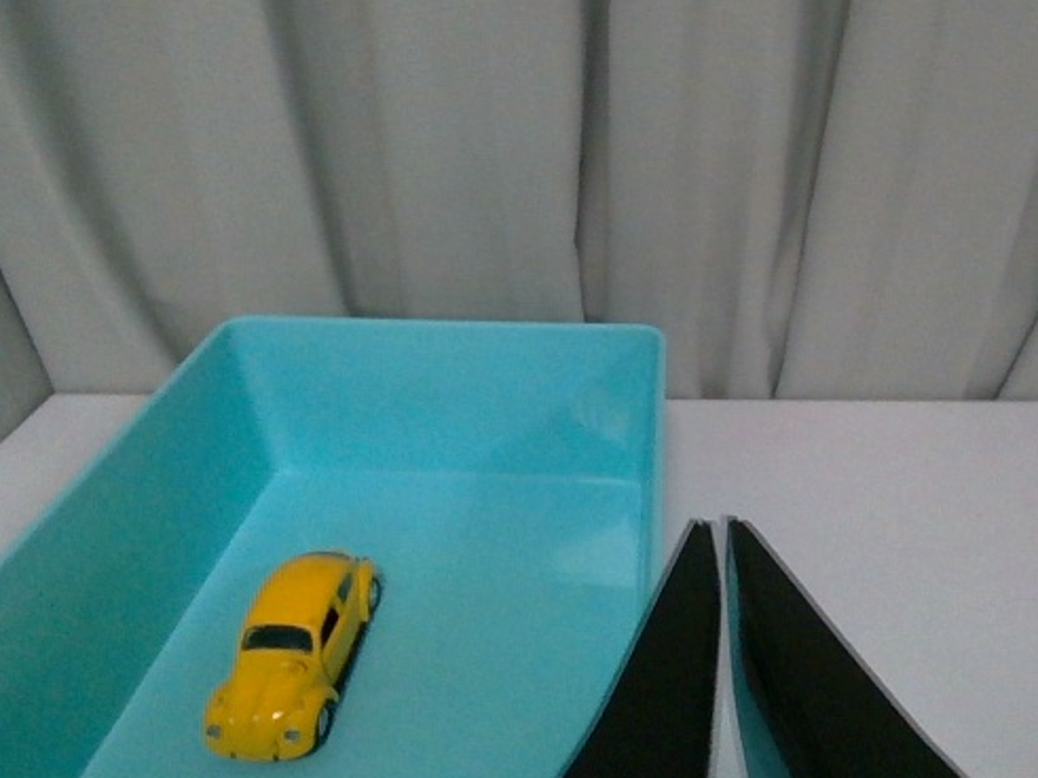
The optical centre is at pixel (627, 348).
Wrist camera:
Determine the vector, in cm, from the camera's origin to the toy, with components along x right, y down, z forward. (-13.3, 11.1, 35.5)
